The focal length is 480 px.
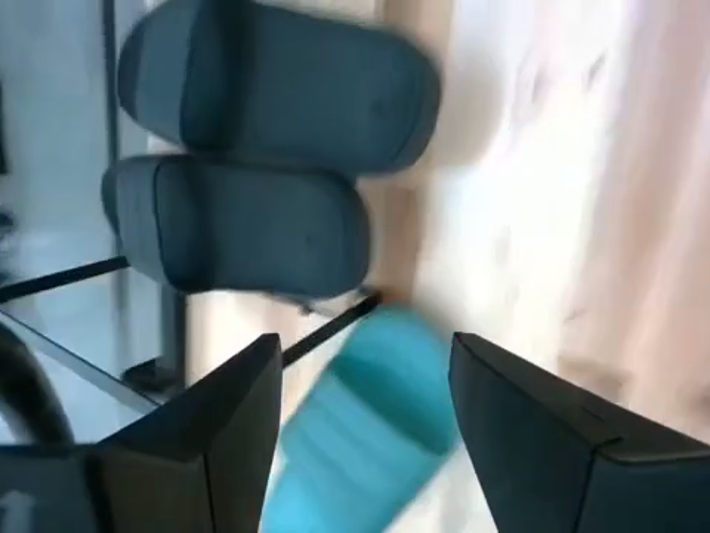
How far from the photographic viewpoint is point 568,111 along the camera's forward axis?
0.857 feet

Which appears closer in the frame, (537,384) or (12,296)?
(537,384)

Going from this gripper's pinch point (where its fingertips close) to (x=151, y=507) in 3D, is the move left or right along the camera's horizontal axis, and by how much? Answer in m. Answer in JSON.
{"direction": "left", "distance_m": 0.021}

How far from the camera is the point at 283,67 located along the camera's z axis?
26.2cm

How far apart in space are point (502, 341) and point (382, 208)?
0.380 ft

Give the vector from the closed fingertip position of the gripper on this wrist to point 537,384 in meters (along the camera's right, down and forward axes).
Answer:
(0.026, -0.001, -0.032)

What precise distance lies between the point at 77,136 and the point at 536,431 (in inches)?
90.11

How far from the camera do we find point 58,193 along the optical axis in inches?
82.44

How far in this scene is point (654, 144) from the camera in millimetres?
245

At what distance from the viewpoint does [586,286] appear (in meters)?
0.27

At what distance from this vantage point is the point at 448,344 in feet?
1.05

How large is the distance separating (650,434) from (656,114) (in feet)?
0.76

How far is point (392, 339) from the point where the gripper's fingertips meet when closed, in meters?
0.21

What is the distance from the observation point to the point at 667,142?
0.24 metres

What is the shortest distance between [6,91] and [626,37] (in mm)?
2712

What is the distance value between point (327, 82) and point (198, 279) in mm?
152

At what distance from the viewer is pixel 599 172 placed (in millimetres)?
259

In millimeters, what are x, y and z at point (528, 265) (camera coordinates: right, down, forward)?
(101, 0, 287)

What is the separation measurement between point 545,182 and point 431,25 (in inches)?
4.54

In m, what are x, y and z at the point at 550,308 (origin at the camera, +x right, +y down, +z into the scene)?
(0.113, 0.025, 0.285)

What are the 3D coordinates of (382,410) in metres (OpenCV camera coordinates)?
(0.017, 0.092, 0.305)

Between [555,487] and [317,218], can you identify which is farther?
[317,218]

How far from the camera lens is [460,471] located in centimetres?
33.6

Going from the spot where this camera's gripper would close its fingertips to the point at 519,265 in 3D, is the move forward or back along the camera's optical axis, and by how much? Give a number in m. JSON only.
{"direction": "forward", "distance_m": 0.179}

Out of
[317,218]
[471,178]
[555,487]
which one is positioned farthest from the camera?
[471,178]

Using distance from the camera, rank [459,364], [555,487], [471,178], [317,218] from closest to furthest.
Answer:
[555,487] → [459,364] → [317,218] → [471,178]

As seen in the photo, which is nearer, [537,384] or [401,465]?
[537,384]
